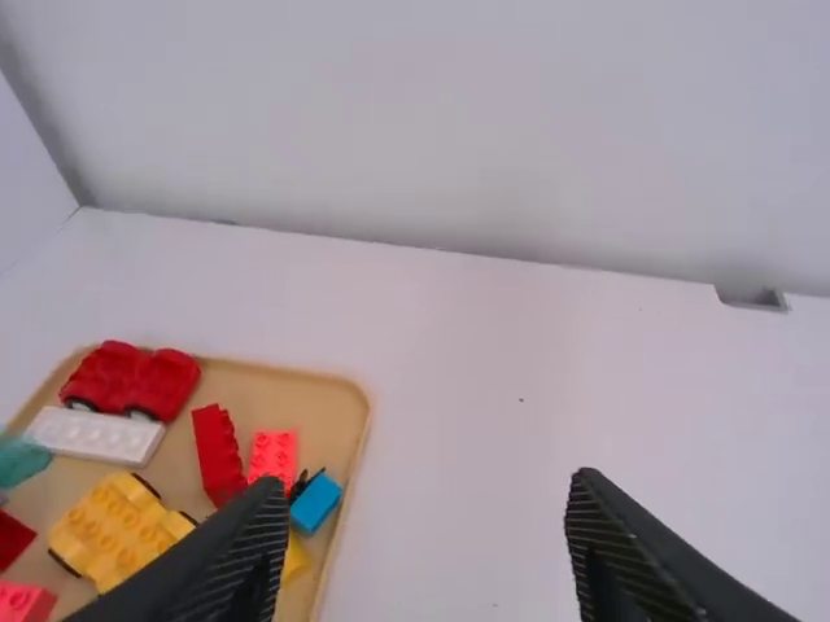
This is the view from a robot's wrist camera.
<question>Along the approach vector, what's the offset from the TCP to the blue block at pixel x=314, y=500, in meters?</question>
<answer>0.168</answer>
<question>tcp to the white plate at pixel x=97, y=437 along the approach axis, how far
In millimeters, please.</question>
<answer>223</answer>
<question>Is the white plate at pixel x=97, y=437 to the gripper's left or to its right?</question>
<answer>left</answer>
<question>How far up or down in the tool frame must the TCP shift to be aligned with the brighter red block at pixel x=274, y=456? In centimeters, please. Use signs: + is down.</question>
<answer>17.9</answer>
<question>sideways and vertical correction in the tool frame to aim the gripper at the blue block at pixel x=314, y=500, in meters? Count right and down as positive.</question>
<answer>-0.072, 0.176</answer>
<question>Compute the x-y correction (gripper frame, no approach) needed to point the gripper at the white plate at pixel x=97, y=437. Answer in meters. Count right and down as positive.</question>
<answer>-0.243, 0.171</answer>
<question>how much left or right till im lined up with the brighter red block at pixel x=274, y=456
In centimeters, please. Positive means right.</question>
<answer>-11.0</answer>
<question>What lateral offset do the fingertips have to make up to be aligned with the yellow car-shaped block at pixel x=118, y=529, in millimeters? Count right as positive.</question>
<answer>-189</answer>
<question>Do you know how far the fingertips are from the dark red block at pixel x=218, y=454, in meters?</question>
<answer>0.290</answer>
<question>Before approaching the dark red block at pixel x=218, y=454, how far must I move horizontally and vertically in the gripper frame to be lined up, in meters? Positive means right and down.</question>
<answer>-0.141, 0.162</answer>
